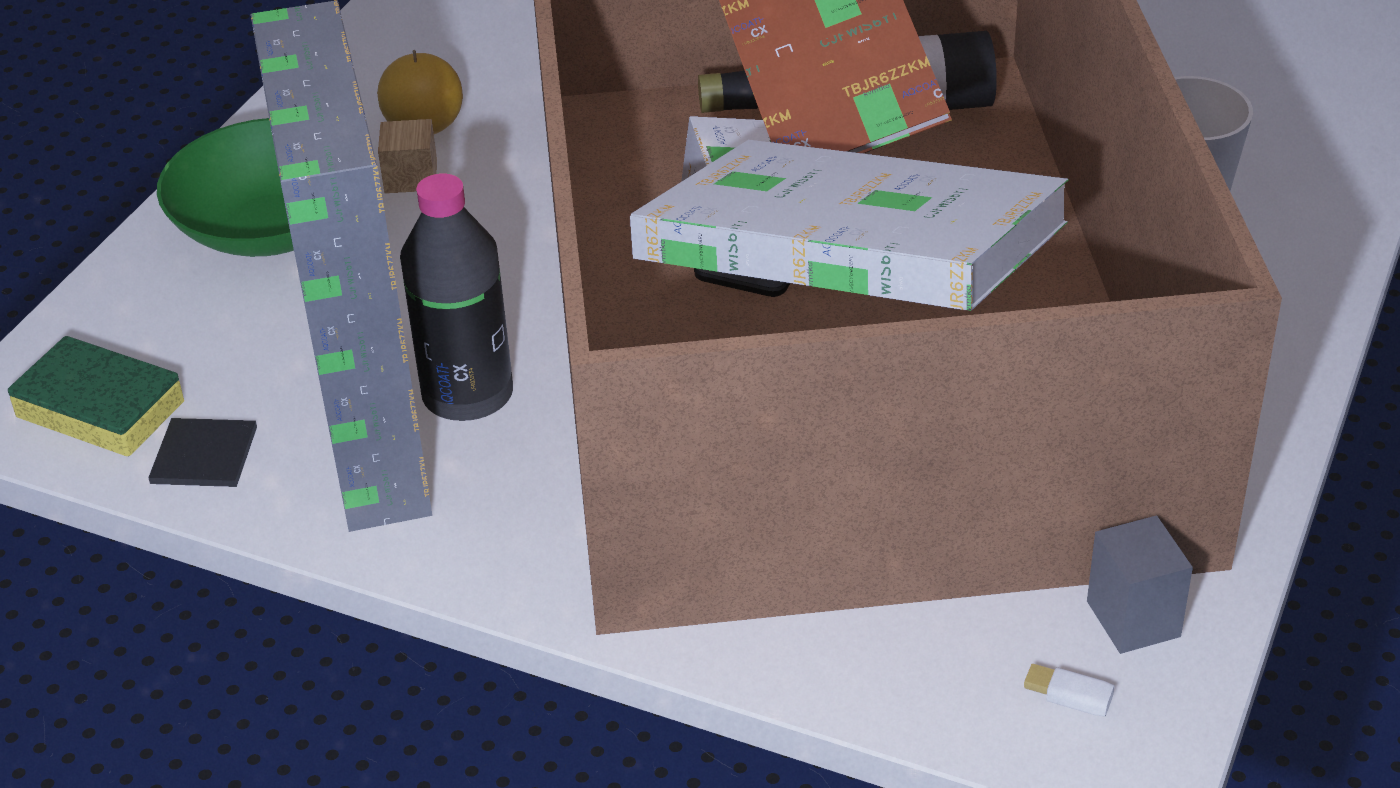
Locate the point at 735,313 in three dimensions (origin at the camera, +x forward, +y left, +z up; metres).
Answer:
(1.582, -0.025, 0.058)

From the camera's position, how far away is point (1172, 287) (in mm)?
1415

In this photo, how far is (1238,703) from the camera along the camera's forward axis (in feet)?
4.270

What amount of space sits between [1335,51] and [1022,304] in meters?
0.434

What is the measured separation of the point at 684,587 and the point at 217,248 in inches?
19.55

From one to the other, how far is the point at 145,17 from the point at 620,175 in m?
1.667

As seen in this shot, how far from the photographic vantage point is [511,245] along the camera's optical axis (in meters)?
1.654

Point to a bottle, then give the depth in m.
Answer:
(455, 306), 1.442 m

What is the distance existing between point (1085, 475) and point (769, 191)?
26.4 centimetres

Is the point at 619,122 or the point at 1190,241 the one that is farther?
the point at 619,122

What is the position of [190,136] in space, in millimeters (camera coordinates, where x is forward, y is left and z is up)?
(2934, 679, 343)

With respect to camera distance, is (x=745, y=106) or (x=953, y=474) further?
(x=745, y=106)

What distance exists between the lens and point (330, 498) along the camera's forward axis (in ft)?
4.777

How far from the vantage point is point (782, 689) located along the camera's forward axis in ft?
4.332

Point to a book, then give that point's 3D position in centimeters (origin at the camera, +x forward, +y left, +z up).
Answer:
(853, 222), at (131.8, -9.2, 10.3)

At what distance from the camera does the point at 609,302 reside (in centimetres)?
159.5

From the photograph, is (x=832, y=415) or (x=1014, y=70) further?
(x=1014, y=70)

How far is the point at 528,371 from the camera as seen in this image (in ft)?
5.071

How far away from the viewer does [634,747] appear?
7.000ft
